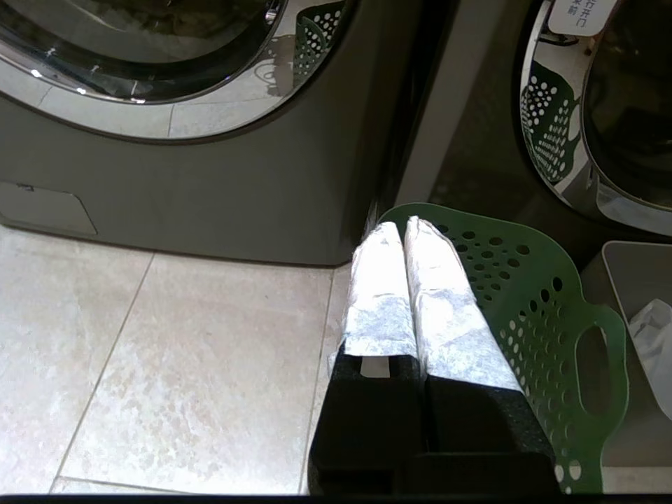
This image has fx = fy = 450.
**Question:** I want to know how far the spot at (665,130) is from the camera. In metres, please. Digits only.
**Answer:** 0.504

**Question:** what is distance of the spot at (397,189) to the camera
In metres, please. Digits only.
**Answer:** 0.697

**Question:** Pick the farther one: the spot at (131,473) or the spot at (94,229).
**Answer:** spot at (94,229)

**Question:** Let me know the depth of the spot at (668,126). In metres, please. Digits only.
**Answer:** 0.498

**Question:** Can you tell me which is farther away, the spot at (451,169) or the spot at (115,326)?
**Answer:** spot at (115,326)

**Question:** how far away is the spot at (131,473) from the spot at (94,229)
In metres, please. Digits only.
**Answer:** 0.414

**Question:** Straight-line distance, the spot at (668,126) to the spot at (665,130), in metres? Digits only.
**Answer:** 0.007

